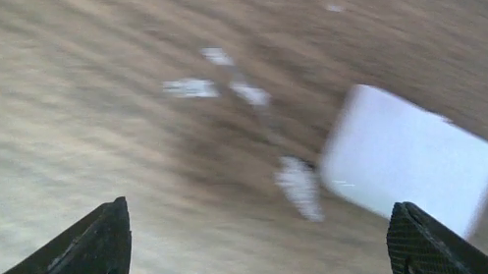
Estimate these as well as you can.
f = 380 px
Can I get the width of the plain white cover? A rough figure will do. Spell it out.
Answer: Four centimetres.
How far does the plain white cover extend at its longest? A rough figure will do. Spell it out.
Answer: Five centimetres.
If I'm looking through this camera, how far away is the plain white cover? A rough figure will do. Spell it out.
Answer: Twelve centimetres.
